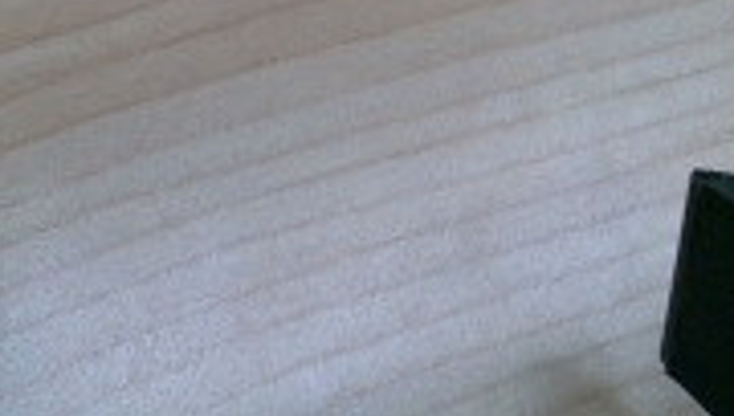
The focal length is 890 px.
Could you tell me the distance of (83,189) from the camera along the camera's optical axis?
0.358ft

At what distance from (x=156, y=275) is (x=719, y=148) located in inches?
3.13

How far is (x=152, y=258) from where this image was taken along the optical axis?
107mm

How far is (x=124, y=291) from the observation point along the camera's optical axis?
10.4cm

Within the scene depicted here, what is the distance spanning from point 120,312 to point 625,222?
66mm

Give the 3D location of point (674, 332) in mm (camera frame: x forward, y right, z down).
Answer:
(110, 34, 14)

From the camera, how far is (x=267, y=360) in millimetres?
104

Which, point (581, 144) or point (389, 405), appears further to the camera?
point (581, 144)

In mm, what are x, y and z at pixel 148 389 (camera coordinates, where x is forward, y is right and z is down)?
(100, -25, 21)

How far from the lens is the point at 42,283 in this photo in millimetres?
103

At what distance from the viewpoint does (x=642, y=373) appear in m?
0.114

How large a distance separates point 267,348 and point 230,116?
33 mm

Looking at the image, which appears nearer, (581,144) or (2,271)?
(2,271)

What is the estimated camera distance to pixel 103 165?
11.1 centimetres

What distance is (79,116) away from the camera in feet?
0.373

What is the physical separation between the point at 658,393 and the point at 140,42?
0.080 meters

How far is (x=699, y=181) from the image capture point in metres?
0.092

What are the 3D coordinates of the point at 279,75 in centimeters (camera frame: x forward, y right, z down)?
(12.3, -1.3, -1.9)

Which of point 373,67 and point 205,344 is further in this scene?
point 373,67

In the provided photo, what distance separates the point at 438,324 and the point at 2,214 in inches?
2.19
